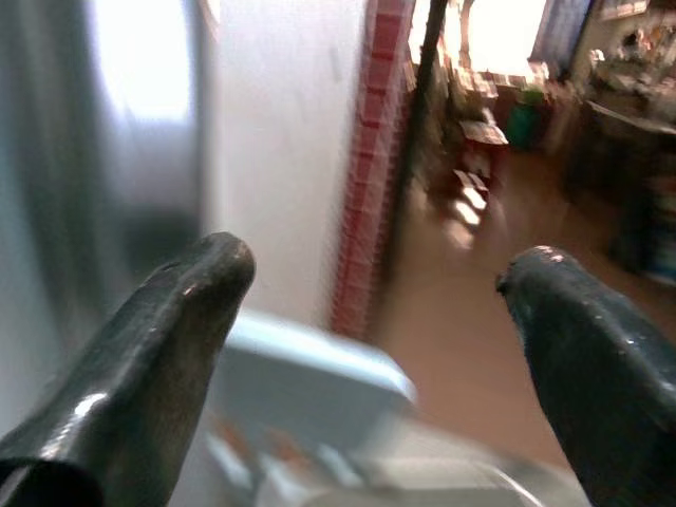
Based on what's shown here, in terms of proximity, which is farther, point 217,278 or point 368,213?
point 368,213

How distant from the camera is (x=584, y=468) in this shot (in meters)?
0.072

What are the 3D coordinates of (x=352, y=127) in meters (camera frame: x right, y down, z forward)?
(0.023, -0.197, 0.688)

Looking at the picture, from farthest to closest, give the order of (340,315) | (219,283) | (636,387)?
(340,315)
(219,283)
(636,387)

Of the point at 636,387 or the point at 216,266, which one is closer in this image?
the point at 636,387

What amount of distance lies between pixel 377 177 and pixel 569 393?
65.2 cm

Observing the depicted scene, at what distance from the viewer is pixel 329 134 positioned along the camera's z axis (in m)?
0.708

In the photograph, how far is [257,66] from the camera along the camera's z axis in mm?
690

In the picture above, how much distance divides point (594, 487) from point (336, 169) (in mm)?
683

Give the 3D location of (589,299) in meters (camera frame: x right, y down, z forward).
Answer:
(0.044, 0.009, 0.073)

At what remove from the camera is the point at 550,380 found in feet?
0.265

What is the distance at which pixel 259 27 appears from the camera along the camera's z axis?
663 mm

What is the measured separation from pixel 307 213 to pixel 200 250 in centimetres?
69.5

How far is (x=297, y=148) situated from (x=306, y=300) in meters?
0.311

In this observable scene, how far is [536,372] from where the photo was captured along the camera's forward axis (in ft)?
0.286

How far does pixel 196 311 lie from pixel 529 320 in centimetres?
6.6

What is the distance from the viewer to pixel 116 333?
2.43 inches

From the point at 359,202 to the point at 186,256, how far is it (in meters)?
0.662

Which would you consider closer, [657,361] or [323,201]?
[657,361]

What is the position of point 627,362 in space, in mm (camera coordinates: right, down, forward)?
(43, 17, 63)

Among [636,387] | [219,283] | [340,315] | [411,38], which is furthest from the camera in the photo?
[340,315]

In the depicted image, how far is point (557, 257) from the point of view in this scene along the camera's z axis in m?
0.089

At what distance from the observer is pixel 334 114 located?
2.271ft
